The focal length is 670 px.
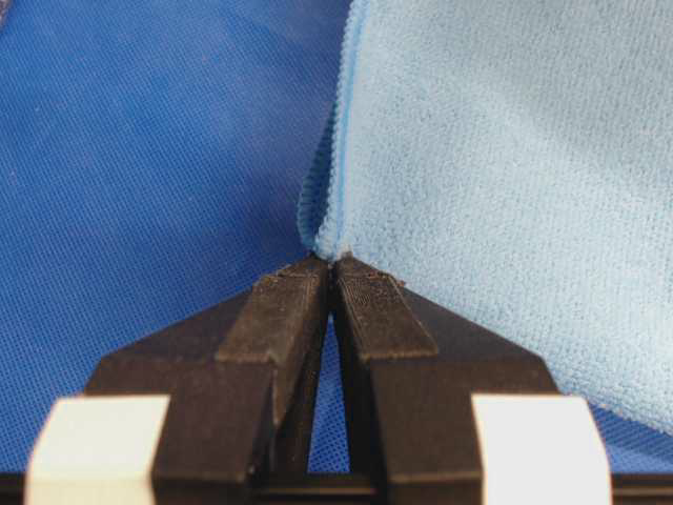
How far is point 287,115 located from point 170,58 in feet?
0.121

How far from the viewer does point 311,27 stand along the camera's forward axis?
0.182 metres

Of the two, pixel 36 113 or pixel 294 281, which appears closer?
pixel 294 281

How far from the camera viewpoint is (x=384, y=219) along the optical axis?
0.549 feet

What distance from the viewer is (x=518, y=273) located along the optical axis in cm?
16.5

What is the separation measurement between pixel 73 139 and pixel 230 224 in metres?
0.051

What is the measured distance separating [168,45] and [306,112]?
0.044m

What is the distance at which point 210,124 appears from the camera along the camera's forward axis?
17.5cm

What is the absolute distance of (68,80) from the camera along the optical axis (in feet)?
0.603

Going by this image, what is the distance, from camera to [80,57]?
18.5cm

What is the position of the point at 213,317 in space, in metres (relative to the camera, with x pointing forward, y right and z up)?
(0.092, -0.015, -0.009)

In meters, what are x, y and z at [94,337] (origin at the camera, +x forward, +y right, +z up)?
(0.162, -0.056, -0.022)

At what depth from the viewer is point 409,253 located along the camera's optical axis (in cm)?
16.6

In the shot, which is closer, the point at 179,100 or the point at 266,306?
the point at 266,306

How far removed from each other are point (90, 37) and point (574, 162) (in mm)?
135

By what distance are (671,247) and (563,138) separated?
38 mm

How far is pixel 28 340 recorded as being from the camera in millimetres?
163

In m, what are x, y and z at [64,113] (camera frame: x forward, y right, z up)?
(0.181, -0.071, 0.037)

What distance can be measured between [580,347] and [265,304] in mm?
95

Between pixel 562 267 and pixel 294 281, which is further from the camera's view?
pixel 562 267

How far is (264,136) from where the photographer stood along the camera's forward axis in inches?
6.80
